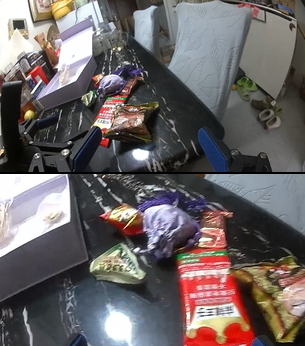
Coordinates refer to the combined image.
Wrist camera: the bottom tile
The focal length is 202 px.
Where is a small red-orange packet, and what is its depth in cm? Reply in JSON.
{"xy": [124, 217], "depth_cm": 23.5}
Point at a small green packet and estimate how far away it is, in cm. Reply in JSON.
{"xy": [119, 266], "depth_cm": 18.9}
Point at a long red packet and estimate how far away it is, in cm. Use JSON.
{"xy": [211, 308], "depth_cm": 16.5}
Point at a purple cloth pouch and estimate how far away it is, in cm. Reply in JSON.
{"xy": [168, 229], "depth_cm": 20.4}
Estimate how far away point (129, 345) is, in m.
0.160
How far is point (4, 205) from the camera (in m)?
0.279
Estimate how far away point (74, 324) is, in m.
0.176
